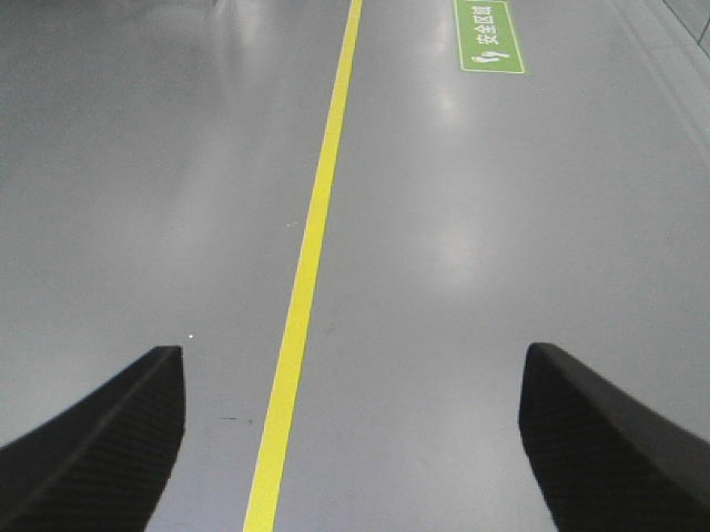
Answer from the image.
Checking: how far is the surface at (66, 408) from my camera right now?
3.9 feet
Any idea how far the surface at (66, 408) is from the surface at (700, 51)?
9.3 feet
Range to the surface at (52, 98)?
6.8 feet
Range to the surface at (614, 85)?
7.4 feet
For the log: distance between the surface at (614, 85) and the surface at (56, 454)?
8.3 feet
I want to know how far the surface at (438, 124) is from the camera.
6.6 feet
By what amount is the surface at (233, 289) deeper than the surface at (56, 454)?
4.4 feet
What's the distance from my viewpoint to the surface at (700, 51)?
8.2 feet
